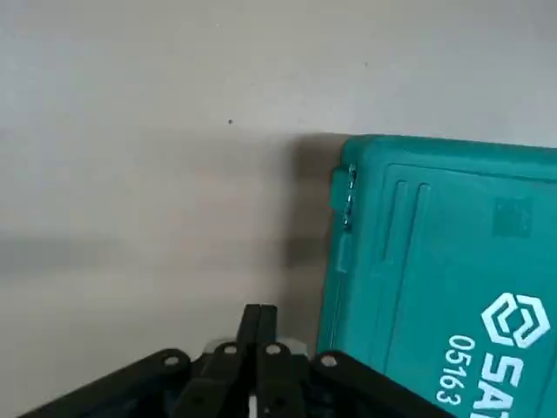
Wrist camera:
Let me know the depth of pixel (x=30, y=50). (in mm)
roughly 222 millimeters
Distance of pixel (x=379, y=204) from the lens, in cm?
roughly 21.3 centimeters
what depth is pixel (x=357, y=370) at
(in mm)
roughly 98 millimeters
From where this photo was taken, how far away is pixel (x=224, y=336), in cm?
roughly 32.4 centimeters
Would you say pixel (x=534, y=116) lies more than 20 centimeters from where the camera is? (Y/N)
Y
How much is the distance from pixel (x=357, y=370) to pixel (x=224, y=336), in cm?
roughly 24.9 centimeters
